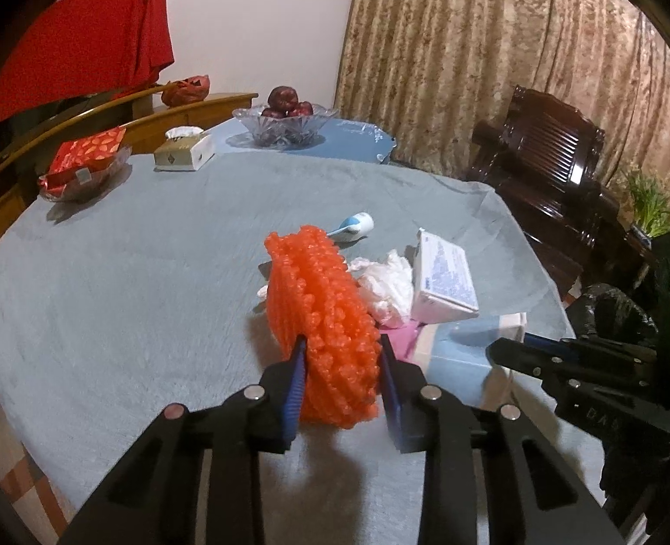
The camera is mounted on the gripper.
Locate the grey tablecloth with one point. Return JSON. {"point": [144, 274]}
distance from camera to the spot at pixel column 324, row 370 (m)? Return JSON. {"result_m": 0.094}
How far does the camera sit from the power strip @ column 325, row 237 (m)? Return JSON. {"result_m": null}
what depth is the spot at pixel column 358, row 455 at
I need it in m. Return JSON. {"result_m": 0.148}
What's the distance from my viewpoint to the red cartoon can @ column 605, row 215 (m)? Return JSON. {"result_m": null}
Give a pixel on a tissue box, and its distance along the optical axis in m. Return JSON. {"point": [185, 148], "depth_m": 0.433}
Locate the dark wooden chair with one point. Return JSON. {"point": [550, 152]}
